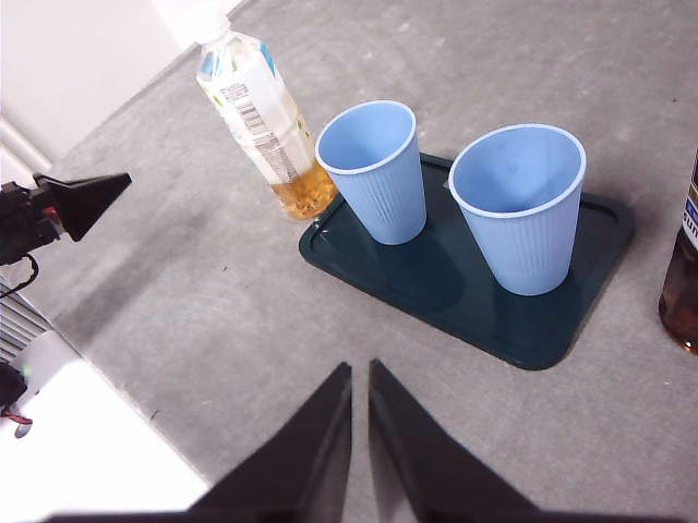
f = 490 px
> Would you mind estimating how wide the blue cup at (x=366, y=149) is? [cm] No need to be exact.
7
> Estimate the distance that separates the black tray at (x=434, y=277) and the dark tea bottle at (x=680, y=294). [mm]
177
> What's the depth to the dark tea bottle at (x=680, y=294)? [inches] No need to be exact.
11
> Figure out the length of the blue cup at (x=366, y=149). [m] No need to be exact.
0.12
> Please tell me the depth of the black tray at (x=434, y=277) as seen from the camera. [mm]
416
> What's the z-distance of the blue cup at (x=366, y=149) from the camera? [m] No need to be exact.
0.43
